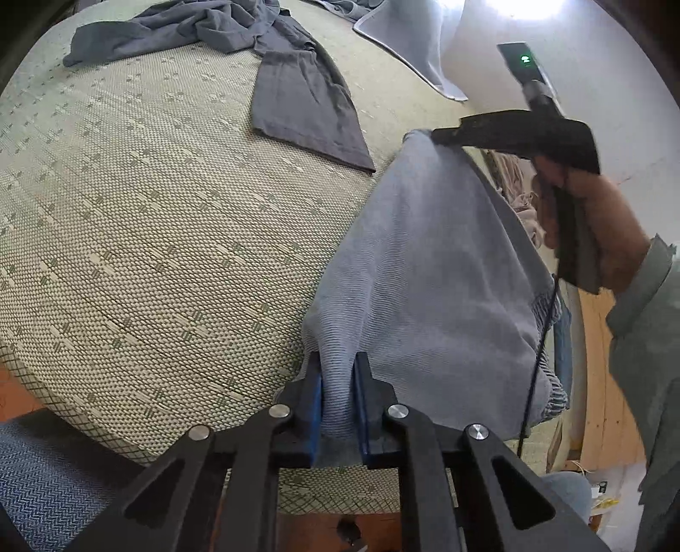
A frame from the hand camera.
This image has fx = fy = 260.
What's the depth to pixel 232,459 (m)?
0.062 m, roughly.
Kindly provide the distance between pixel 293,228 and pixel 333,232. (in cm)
Close to 3.0 cm.
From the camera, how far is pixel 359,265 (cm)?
The depth is 14.2 cm.
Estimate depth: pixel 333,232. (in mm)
Pixel 333,232 sits about 173 mm away.
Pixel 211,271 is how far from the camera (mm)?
Around 125 mm.
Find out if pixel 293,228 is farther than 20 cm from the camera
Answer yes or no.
No.
